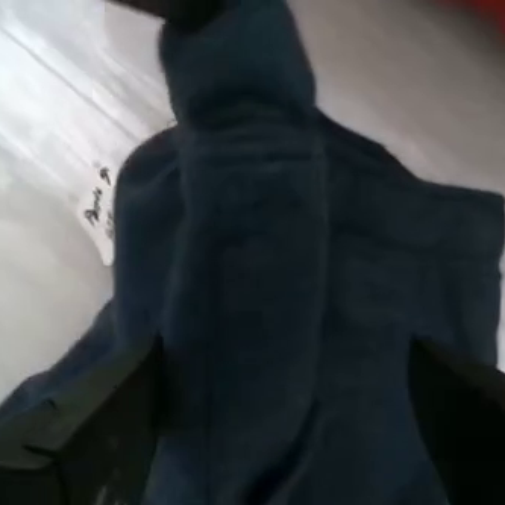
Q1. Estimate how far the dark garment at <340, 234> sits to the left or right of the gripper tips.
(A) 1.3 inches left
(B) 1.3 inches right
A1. (B) 1.3 inches right

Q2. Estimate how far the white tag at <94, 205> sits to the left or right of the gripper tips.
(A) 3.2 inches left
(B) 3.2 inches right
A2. (A) 3.2 inches left

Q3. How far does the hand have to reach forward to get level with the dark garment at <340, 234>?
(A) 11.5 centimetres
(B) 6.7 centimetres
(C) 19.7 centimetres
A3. (A) 11.5 centimetres

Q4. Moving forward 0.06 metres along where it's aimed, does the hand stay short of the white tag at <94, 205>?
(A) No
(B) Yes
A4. (B) Yes

